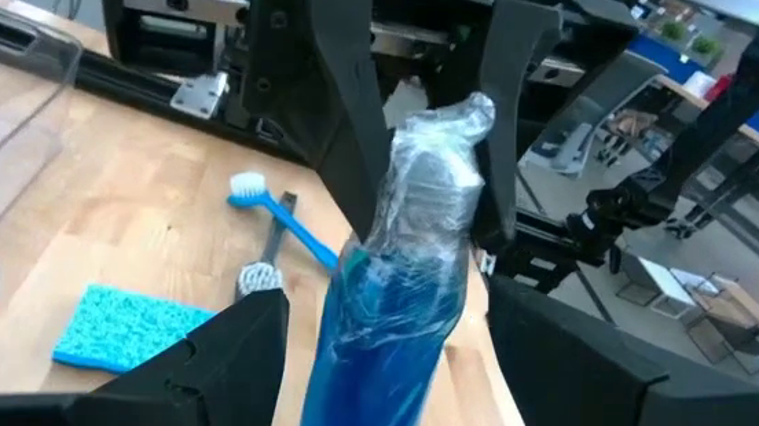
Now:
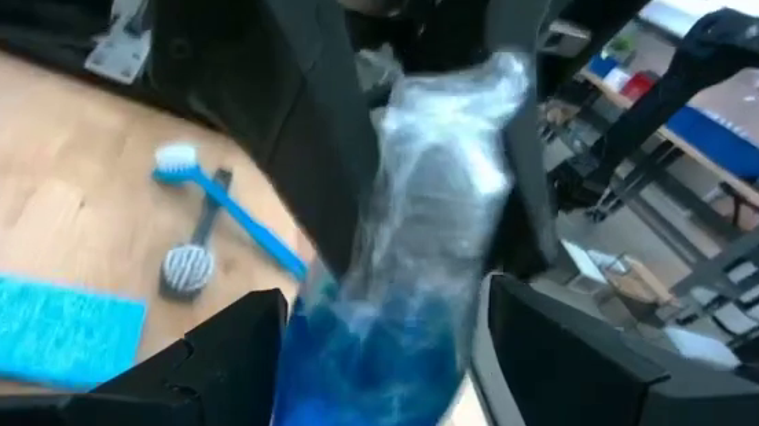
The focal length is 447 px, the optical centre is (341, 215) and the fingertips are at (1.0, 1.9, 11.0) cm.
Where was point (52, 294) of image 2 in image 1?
[150, 304]
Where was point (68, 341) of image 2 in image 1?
[162, 343]
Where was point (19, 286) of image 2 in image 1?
[124, 297]
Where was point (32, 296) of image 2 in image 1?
[134, 305]
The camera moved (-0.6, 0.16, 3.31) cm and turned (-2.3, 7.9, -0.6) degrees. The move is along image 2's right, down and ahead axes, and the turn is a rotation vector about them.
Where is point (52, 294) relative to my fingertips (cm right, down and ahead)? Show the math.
Same point in image 1: (150, 304)
Lens distortion: small, but the point shifts too little to triangulate reliably
Estimated depth ≈ 28.1 cm
Right of the camera ≈ -18.4 cm
Down from the camera ≈ 5.0 cm
Offset = (right, down, depth) - fingertips = (-18.4, 5.0, 28.1) - (1.0, 1.9, 11.0) = (-19.4, 3.1, 17.1) cm
Between the fingers? no
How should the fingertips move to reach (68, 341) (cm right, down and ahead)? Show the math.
Same point in image 1: (162, 343)
Lens distortion: small, but the point shifts too little to triangulate reliably
Estimated depth ≈ 26.7 cm
Right of the camera ≈ -16.6 cm
Down from the camera ≈ 7.6 cm
Offset = (right, down, depth) - fingertips = (-16.6, 7.6, 26.7) - (1.0, 1.9, 11.0) = (-17.6, 5.7, 15.7) cm
Between the fingers? no
